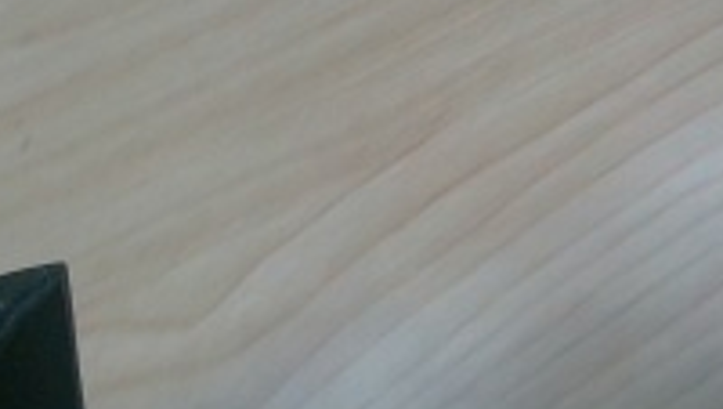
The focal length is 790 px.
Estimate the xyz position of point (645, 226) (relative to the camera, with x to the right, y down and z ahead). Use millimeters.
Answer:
(50, 4, 138)

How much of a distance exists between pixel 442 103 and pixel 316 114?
2.8cm

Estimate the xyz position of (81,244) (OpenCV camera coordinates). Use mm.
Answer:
(-60, 9, 170)

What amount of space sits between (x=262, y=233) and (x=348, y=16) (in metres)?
0.061

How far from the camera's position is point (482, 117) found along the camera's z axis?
0.161m

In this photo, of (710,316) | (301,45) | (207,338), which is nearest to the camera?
(710,316)

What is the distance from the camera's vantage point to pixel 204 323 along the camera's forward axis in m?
0.150

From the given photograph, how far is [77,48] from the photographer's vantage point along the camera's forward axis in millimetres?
209

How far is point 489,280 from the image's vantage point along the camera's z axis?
5.51 inches

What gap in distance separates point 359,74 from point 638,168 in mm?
65

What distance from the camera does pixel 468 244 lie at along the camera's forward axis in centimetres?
14.5

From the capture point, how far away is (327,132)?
6.70 inches

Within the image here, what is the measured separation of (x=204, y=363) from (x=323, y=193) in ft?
0.136

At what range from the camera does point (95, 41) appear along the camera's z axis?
20.9 centimetres

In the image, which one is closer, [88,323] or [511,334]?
[511,334]

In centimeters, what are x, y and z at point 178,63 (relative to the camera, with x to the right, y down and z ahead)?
(-4.4, -3.4, 19.5)

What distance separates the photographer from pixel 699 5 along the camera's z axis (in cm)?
16.3

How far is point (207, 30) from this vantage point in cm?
20.0

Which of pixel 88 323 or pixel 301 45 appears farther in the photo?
pixel 301 45

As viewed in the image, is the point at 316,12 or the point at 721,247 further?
the point at 316,12

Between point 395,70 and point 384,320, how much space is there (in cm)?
6.1

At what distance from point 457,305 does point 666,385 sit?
0.037 m

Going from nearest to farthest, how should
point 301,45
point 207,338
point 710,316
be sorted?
point 710,316 → point 207,338 → point 301,45
